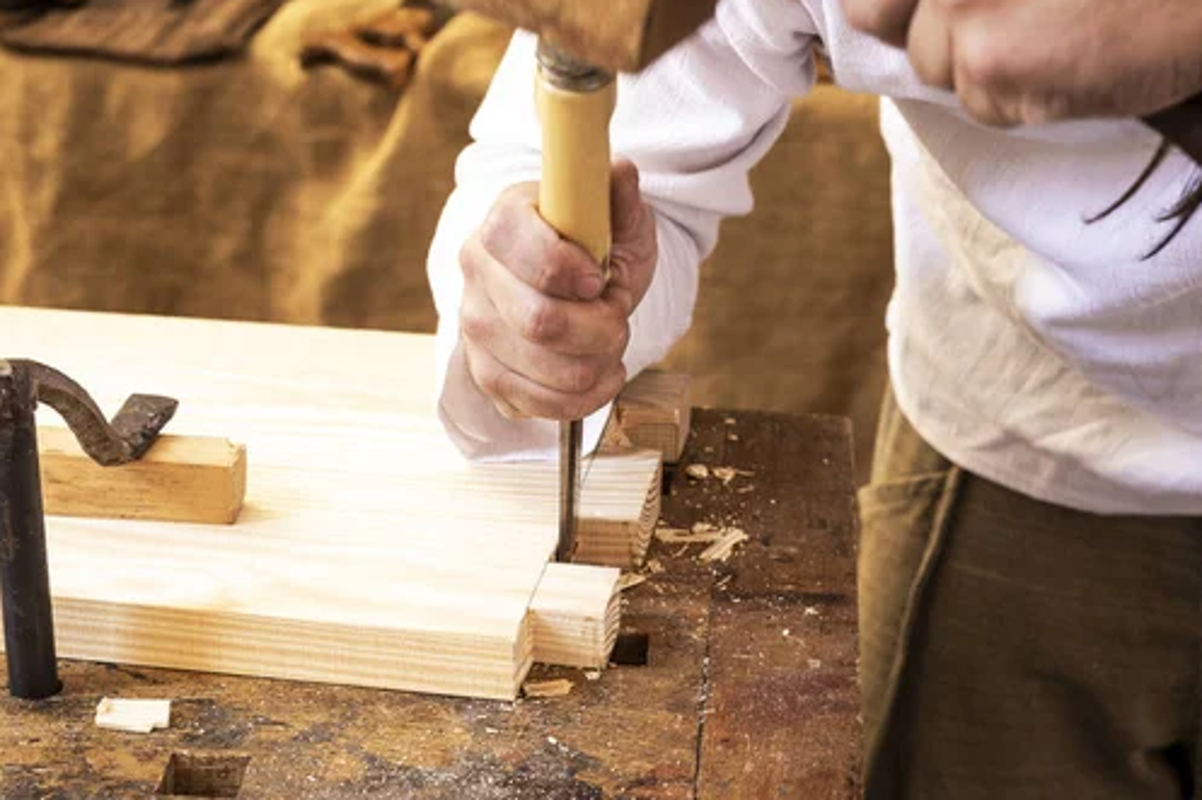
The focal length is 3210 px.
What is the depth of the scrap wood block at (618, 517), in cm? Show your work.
Edges: (619, 453), (619, 567)
Real span ≈ 4.7 cm
Span in the image = 567 − 453 = 114 px
Distance from the camera = focal length × real span / span in the image = 3210 × 4.7 / 114 = 132.3 cm
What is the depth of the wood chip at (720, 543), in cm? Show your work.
Edges: (708, 561), (741, 529)
Real span ≈ 1.9 cm
Span in the image = √((741 − 708)² + (561 − 529)²) = 46 px
Distance from the camera = focal length × real span / span in the image = 3210 × 1.9 / 46 = 132.6 cm
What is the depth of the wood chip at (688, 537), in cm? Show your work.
Edges: (654, 535), (720, 538)
Real span ≈ 2.8 cm
Span in the image = √((720 − 654)² + (538 − 535)²) = 66 px
Distance from the camera = focal length × real span / span in the image = 3210 × 2.8 / 66 = 136.2 cm
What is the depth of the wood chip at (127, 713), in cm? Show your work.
Edges: (94, 714), (170, 716)
Real span ≈ 2.8 cm
Span in the image = √((170 − 94)² + (716 − 714)²) = 76 px
Distance from the camera = focal length × real span / span in the image = 3210 × 2.8 / 76 = 118.3 cm
